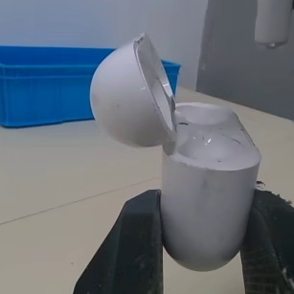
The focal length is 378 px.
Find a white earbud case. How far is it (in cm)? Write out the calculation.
Location: (206, 191)
Edges: (127, 43), (239, 249)
Apparent span = sqrt((239 - 127)**2 + (249 - 43)**2) = 234 px
True span ~ 5.0 cm
Depth = focal length * true span / apparent span = 378 * 5.0 / 234 = 8.1 cm
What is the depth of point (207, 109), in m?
0.084
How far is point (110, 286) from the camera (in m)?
0.063
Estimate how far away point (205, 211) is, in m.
0.076
